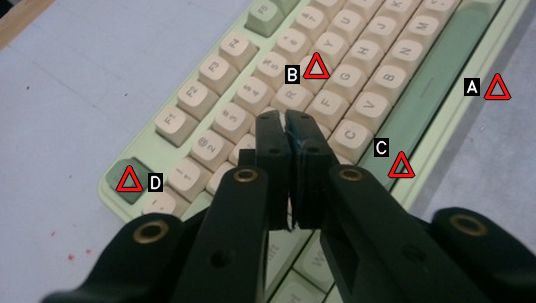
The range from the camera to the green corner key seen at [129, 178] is 138 millimetres.
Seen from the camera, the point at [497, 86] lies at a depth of 156 millimetres.
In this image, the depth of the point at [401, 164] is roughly 125 millimetres.
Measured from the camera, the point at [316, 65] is 149 millimetres away.
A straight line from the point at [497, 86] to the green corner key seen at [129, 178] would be 208 millimetres long.
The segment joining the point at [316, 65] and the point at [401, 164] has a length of 68 millimetres.
